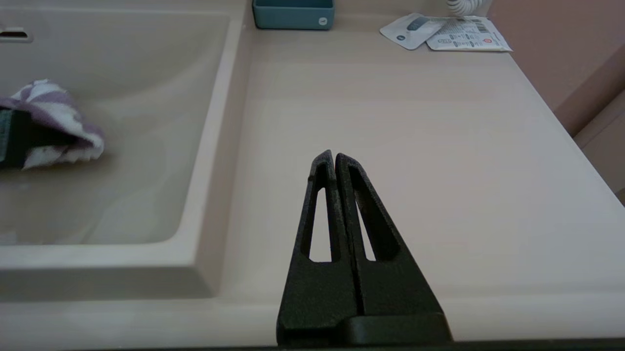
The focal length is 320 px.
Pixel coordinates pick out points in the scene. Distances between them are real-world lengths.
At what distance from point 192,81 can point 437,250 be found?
361mm

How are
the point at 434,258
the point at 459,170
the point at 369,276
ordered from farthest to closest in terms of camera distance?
the point at 459,170 → the point at 434,258 → the point at 369,276

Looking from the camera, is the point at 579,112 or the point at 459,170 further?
the point at 579,112

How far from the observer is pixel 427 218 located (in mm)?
284

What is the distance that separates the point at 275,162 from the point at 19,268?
0.21 meters

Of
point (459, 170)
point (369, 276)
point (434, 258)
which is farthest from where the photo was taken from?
point (459, 170)

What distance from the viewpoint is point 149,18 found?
0.38 m

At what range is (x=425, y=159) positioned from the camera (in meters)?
0.33

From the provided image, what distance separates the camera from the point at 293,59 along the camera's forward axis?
0.42 m

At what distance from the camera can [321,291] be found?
73 mm

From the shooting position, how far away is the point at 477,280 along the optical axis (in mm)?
251

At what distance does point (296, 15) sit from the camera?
1.453 ft

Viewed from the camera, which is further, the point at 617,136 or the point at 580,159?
the point at 617,136

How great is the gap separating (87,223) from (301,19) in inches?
14.70

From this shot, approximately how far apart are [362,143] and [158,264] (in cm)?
22.5

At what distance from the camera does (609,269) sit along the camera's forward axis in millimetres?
259

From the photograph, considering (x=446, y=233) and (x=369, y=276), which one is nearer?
(x=369, y=276)

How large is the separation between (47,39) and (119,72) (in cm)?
8.7

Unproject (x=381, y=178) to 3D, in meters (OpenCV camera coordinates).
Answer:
(0.066, -0.001, 0.309)

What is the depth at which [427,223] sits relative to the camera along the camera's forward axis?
28.1 cm

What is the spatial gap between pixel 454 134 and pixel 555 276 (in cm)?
16.6

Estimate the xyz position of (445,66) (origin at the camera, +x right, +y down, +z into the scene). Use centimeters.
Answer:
(17.8, -15.5, 42.3)

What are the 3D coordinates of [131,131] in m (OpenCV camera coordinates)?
(-0.237, -0.061, 0.398)
